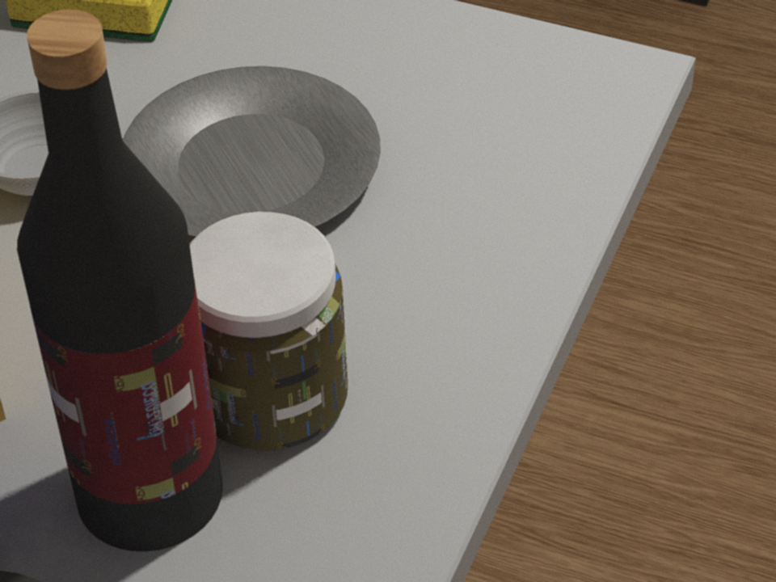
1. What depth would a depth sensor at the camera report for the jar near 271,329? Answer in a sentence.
It's roughly 35.6 in from the lens.
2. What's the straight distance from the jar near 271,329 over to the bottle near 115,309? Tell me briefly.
4.7 in
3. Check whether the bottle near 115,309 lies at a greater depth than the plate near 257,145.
No
